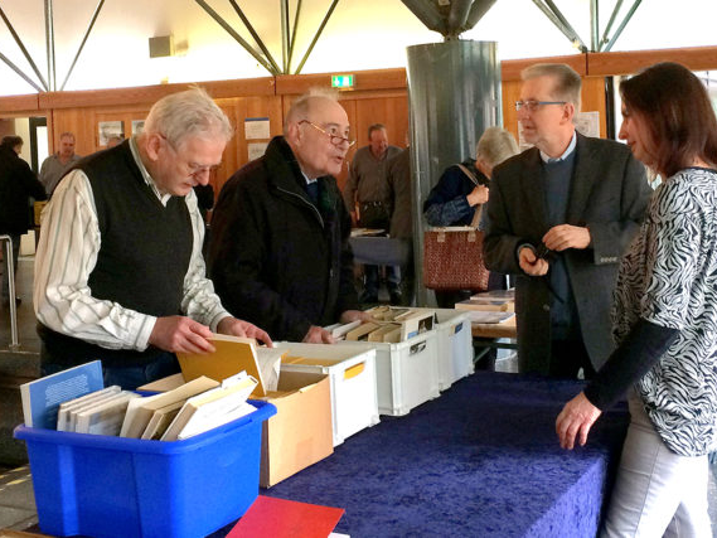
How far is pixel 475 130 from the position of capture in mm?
6405

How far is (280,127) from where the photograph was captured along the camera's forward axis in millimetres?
11942

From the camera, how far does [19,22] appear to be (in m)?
13.8

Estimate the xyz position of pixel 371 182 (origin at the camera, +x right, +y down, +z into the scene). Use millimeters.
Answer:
(137, -947, 10002)

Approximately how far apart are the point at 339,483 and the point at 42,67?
42.9 feet

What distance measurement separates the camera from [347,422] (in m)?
2.22

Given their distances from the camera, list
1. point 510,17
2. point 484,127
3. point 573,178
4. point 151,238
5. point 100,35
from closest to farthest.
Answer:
1. point 151,238
2. point 573,178
3. point 484,127
4. point 510,17
5. point 100,35

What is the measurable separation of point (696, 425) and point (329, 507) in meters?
0.84

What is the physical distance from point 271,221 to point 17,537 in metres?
1.56

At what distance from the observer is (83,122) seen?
1331 centimetres

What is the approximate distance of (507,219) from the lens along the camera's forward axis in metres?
3.25

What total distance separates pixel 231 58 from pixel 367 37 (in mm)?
2074

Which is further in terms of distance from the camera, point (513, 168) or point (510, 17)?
point (510, 17)

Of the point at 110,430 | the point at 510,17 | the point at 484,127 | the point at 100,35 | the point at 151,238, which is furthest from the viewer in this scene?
the point at 100,35

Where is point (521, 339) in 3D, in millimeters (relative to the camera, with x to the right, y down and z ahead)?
(565, 245, 3200)

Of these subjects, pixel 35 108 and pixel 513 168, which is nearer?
pixel 513 168

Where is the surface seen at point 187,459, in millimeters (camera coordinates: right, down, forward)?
(-302, 336, 1617)

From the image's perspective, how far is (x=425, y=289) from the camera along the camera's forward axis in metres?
6.43

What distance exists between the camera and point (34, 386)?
5.81 ft

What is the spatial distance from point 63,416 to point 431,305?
4.81m

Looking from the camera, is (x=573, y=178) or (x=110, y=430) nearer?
(x=110, y=430)

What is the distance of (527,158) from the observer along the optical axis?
3.20 m

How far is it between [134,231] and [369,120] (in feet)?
29.7
